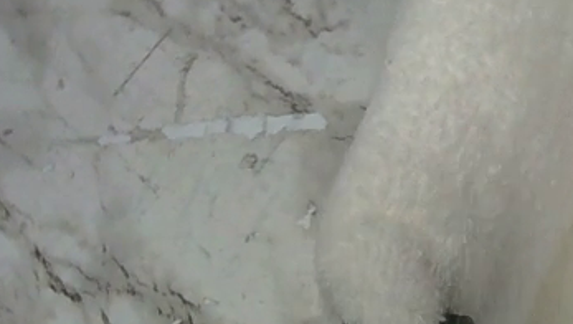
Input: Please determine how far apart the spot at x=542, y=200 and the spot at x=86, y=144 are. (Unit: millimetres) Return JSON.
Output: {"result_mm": 176}
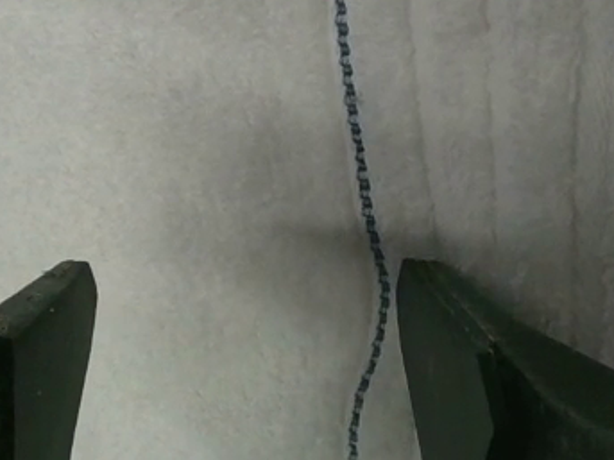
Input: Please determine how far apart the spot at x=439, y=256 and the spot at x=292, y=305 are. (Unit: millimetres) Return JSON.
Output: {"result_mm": 39}
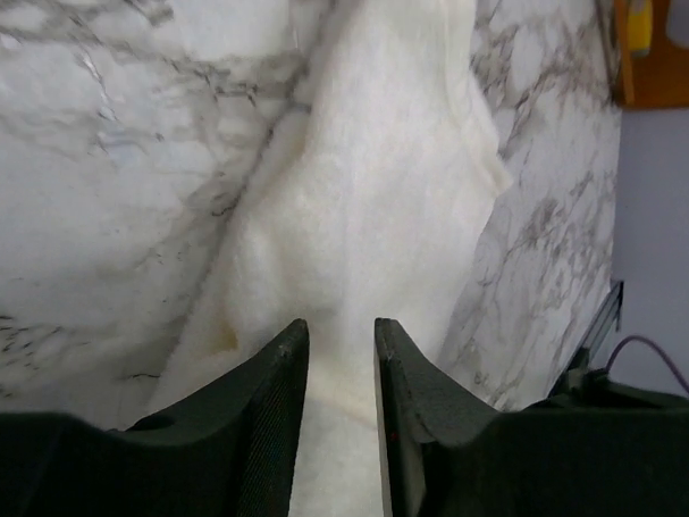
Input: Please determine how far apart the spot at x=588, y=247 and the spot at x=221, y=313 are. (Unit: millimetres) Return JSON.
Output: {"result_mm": 550}
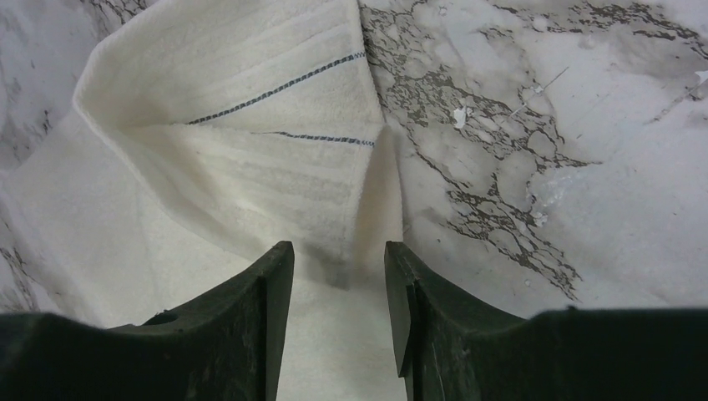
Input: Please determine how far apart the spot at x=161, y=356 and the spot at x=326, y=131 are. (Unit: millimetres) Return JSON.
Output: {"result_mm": 130}
